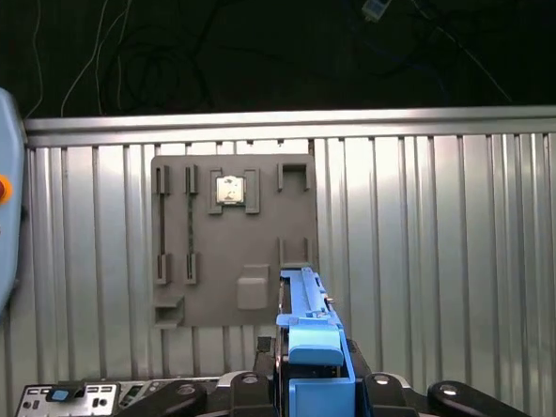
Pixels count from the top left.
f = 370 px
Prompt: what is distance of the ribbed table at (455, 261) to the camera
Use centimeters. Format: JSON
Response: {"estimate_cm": 48.9}

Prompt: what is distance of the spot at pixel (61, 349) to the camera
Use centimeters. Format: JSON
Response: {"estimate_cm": 47.8}

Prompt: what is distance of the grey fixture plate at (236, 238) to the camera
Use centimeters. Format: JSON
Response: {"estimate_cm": 47.3}

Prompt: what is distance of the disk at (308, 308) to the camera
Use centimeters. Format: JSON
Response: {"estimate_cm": 15.9}

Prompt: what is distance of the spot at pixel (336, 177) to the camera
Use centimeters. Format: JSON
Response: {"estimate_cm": 48.7}

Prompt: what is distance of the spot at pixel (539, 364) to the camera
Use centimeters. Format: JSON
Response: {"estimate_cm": 48.9}

